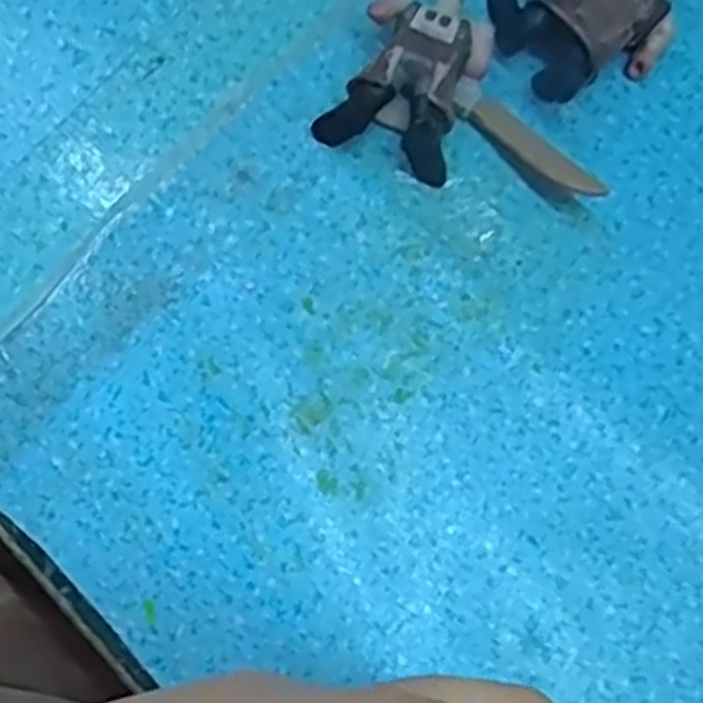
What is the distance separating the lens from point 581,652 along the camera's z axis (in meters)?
0.22

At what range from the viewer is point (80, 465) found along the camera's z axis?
0.743 feet

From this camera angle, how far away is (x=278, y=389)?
0.766ft

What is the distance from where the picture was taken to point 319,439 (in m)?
0.23

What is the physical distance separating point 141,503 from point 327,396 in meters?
0.06

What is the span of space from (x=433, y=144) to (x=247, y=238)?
0.06m

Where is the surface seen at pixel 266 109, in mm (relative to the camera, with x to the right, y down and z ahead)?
(-25, -71, 256)

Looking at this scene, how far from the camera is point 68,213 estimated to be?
24.6 cm

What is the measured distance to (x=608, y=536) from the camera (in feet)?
0.75

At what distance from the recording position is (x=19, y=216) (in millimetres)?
244

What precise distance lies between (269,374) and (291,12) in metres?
0.11

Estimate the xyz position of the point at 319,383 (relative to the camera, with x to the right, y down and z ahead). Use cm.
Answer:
(-0.9, 0.9, 23.6)

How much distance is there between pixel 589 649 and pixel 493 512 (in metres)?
0.04

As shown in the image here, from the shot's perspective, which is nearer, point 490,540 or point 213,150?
point 490,540

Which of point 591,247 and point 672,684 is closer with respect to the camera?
point 672,684

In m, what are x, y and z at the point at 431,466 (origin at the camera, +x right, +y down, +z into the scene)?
(0.021, 0.031, 0.232)

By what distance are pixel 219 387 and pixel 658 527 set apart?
122mm

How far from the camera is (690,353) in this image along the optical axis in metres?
0.24

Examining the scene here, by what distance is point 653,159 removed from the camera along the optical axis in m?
0.26

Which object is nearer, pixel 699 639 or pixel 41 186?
pixel 699 639

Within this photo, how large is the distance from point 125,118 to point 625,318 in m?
0.15
